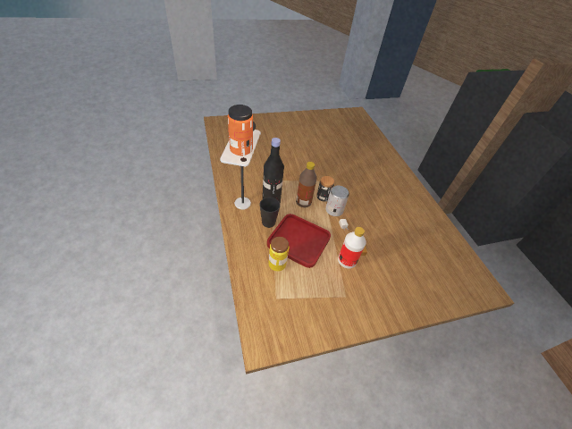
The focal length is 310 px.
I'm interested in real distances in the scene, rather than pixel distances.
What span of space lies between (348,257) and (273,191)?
37.5cm

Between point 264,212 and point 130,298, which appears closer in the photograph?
point 264,212

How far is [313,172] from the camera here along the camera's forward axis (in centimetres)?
117.3

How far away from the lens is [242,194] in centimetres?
122.6

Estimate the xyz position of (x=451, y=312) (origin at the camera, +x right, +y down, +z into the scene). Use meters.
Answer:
(0.548, 0.324, 1.034)

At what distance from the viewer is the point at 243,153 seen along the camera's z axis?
1.002m

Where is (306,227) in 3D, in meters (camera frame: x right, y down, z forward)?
(0.078, 0.050, 1.214)

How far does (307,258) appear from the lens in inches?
44.06

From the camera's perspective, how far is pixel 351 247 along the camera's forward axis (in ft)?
3.354

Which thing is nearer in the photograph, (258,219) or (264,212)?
(264,212)

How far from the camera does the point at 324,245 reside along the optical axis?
1.148 metres

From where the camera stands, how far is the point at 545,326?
1.767 meters

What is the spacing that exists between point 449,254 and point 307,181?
1.989ft

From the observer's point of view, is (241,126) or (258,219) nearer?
(241,126)

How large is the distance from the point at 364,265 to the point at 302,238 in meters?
0.245

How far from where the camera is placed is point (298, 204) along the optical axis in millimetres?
1289

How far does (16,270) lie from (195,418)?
128.5cm

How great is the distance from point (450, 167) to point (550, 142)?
680mm

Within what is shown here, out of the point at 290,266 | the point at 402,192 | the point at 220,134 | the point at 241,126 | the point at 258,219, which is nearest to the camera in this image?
the point at 241,126

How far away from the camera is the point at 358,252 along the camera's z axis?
1.039 meters

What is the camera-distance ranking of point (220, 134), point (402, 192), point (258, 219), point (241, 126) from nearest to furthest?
point (241, 126) < point (258, 219) < point (402, 192) < point (220, 134)

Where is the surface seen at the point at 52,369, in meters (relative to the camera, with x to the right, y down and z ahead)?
(-1.058, 0.702, 1.416)

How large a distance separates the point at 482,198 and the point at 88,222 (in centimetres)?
252.0
